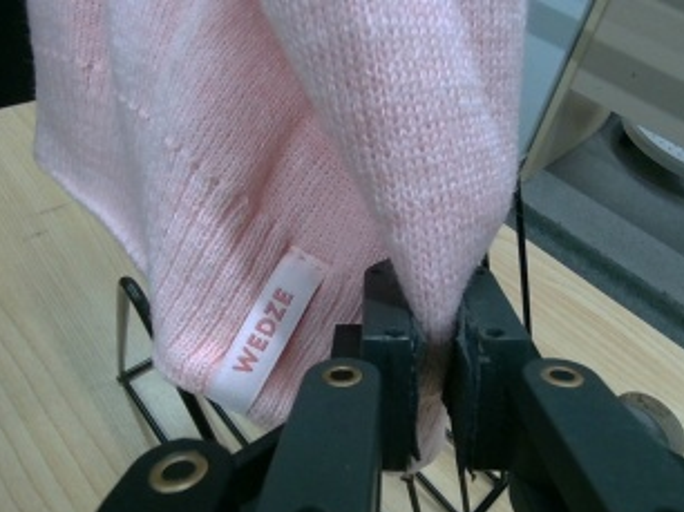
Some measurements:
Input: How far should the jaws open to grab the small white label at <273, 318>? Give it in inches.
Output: 0.5 in.
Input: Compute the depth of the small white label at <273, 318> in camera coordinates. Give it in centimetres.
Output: 12.9 cm.
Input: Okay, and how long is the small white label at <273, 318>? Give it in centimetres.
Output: 4.8 cm.
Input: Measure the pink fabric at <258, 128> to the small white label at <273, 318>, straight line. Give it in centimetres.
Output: 4.9 cm.
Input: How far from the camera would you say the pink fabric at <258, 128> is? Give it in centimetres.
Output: 11.4 cm.
